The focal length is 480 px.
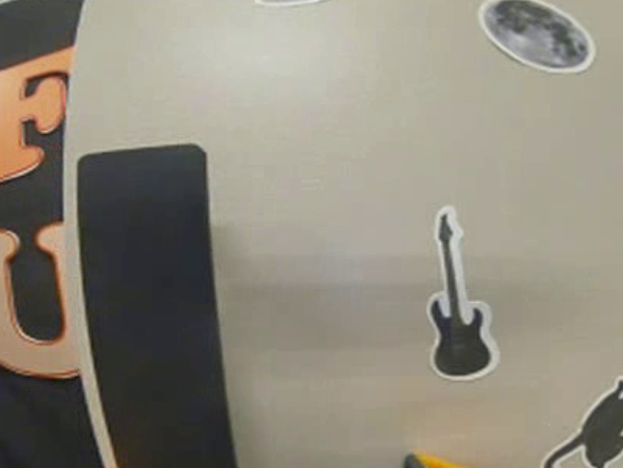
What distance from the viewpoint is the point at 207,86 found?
0.153 meters

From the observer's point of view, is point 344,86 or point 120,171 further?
point 344,86

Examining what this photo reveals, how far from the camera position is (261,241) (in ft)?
0.484

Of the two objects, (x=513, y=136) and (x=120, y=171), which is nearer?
(x=120, y=171)

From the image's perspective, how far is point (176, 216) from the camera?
4.19 inches

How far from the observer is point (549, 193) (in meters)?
0.152

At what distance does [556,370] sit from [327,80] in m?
0.141

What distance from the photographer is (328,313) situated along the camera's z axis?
146 mm

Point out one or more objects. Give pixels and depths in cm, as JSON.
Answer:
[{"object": "dark vertical bar handle", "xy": [160, 350], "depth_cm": 10.4}]

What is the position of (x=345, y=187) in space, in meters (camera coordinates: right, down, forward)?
(0.011, -0.017, 0.150)

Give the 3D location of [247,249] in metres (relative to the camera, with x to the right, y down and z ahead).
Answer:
(-0.020, 0.005, 0.147)

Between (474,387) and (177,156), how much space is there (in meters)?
0.123

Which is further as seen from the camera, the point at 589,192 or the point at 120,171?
the point at 589,192

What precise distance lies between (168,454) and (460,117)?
5.93 inches

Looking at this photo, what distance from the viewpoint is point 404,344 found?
0.146m

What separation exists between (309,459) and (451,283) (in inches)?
3.20

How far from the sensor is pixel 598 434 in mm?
142

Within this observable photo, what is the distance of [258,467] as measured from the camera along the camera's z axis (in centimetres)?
13.9
